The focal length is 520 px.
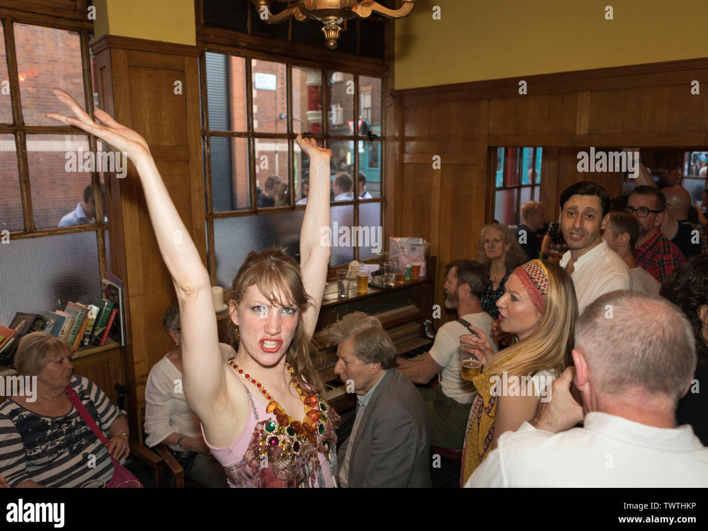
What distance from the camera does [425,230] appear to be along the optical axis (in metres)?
4.89

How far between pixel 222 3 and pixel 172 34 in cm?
62

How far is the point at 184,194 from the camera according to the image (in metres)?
3.29

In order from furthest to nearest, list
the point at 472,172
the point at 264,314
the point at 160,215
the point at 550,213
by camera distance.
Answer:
the point at 550,213 → the point at 472,172 → the point at 264,314 → the point at 160,215

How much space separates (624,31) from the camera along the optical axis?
3.52 metres

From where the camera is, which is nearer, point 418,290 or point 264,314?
point 264,314

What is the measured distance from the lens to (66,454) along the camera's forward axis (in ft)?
8.22

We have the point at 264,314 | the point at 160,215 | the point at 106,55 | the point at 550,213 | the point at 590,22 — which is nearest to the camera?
the point at 160,215

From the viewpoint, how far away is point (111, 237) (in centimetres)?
319

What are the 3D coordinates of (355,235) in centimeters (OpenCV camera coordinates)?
(1, -28, 484)

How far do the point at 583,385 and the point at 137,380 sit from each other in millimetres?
2754

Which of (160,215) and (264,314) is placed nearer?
(160,215)

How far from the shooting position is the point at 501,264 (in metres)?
4.07

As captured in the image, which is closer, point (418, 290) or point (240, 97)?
point (240, 97)

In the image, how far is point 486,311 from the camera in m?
3.96

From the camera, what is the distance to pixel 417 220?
4.94 m

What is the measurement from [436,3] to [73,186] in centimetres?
327

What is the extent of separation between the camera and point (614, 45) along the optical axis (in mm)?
3577

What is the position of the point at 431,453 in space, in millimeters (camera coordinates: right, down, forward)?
(465, 1132, 3120)

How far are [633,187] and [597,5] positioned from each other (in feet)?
13.2

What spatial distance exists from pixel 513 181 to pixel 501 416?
4218 mm

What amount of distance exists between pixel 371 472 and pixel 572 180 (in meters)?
4.72

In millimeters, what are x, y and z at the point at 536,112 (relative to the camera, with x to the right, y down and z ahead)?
(1417, -1185, 4029)
